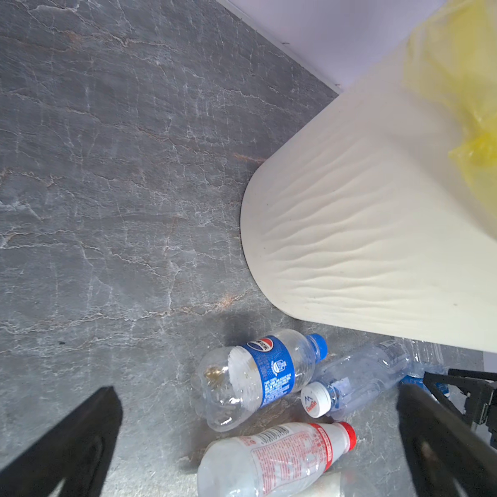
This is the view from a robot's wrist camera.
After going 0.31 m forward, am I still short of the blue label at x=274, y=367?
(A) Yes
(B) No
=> B
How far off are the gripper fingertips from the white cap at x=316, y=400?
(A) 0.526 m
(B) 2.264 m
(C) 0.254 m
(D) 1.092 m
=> C
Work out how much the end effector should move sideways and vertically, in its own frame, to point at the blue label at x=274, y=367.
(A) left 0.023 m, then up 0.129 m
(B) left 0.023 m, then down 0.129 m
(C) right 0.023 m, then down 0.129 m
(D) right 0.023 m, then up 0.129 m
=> C
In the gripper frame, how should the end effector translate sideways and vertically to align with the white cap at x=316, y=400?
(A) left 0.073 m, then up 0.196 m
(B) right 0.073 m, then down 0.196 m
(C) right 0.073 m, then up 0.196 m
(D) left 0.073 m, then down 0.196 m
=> B
